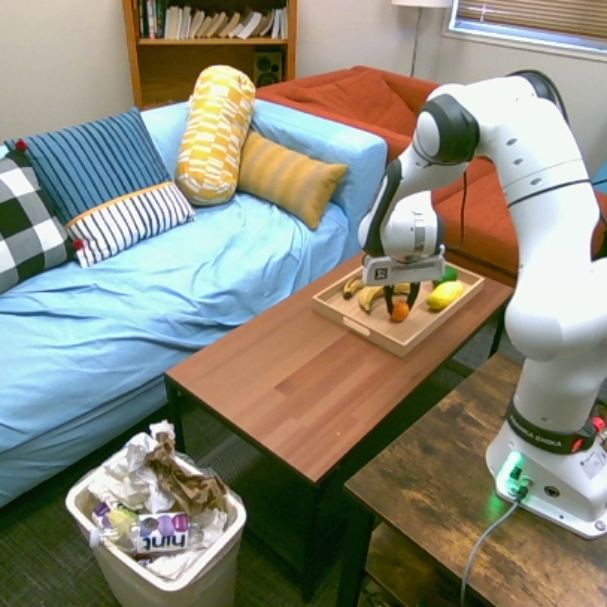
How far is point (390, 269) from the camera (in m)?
1.42
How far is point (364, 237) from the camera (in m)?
1.27
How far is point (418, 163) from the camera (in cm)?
108.7
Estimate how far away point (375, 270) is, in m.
1.41
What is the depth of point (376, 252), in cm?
125.2
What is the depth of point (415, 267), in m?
1.43
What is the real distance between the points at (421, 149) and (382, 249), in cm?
24.1
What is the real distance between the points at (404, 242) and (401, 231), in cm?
2.3
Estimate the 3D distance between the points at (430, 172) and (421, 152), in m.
0.04
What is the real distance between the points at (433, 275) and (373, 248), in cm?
26.6
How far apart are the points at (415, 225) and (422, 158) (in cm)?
19.7
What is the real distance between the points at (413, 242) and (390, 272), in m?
0.18
